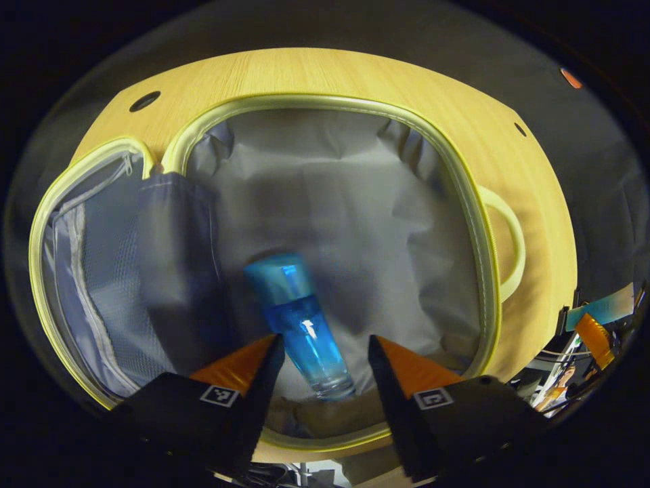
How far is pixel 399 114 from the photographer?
0.493 ft

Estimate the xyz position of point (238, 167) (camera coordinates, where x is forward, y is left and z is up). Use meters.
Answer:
(0.171, 0.077, 0.077)

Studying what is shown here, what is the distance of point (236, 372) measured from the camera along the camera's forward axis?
0.084 metres

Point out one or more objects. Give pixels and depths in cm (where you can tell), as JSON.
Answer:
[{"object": "mesh pocket", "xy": [99, 271]}, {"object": "blue bottle", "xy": [299, 325]}, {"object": "yellow-rimmed suitcase", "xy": [330, 183], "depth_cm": 18.8}]

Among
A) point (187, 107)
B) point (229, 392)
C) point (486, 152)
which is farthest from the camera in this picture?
point (486, 152)

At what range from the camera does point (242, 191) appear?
17.1 cm

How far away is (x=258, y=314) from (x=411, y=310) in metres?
0.137

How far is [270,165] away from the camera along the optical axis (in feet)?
0.587

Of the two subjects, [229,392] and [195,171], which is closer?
[229,392]

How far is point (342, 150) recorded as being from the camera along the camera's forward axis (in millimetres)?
188

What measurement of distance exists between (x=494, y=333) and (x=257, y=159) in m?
0.270

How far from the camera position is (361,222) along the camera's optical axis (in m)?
0.189

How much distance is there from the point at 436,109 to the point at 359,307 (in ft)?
1.182

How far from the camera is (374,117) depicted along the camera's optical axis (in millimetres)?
159

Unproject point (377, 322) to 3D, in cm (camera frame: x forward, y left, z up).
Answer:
(17.8, -4.7, -7.9)

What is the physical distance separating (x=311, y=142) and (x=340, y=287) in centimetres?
14.8

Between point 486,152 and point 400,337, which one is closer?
point 400,337

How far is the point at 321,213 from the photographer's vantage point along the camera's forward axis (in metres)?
0.183
